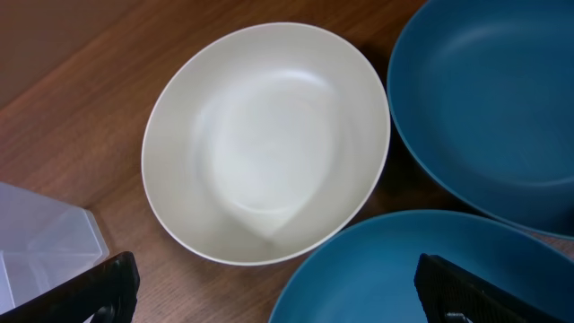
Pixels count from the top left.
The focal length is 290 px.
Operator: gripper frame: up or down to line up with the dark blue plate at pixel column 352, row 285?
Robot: down
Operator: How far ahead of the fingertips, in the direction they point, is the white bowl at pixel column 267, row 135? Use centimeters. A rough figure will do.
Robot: 19 cm
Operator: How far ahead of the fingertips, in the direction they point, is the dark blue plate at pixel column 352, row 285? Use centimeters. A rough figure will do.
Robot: 8 cm
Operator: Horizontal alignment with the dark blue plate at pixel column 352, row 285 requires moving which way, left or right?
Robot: right
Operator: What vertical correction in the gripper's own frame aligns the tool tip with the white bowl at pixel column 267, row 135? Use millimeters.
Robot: down: 22 mm
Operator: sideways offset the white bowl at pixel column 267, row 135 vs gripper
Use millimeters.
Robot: left: 17 mm
